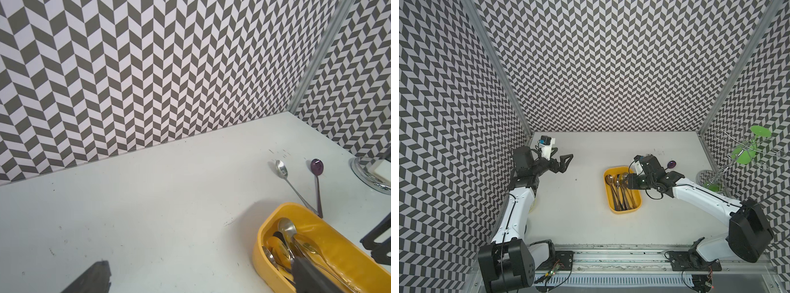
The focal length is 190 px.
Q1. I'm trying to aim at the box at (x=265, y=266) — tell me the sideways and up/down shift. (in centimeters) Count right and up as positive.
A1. (13.2, -21.8)

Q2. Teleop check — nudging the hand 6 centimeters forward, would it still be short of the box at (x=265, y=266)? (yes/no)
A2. yes

